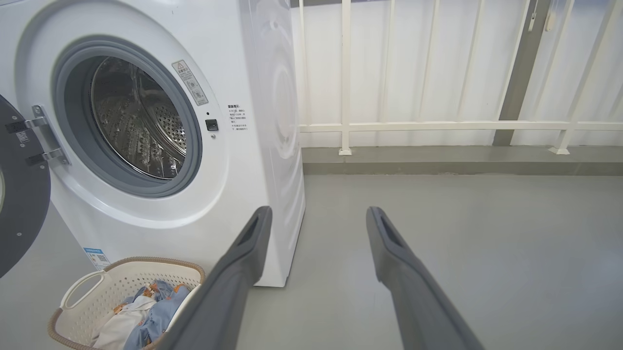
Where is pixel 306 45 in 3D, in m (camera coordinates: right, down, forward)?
(-0.014, -0.616, 1.159)

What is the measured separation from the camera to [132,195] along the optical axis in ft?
1.847

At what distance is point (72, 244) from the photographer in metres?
0.874

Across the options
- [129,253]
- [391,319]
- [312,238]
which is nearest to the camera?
[391,319]

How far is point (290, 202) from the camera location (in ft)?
2.288

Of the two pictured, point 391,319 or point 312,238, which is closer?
point 391,319

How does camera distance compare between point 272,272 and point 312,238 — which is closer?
point 272,272

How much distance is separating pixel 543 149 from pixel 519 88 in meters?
0.366

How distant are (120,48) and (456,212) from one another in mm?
1089

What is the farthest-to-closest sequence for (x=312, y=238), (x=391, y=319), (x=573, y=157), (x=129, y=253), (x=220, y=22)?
1. (x=573, y=157)
2. (x=312, y=238)
3. (x=129, y=253)
4. (x=391, y=319)
5. (x=220, y=22)

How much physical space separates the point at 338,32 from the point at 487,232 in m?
1.024

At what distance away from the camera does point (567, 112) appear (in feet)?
3.594

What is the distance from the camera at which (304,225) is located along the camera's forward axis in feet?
2.965

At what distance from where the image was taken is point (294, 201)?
758 millimetres

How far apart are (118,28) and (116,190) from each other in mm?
356

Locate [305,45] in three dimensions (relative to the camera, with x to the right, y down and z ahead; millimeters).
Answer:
(-19, -617, 1161)

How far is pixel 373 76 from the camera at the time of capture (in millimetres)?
1189

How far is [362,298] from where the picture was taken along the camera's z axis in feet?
2.001

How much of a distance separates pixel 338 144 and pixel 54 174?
3.816ft

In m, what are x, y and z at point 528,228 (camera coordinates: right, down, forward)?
(0.742, 0.187, 0.793)

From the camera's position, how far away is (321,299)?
617mm

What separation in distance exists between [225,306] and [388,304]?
640mm

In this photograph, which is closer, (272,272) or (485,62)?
(272,272)
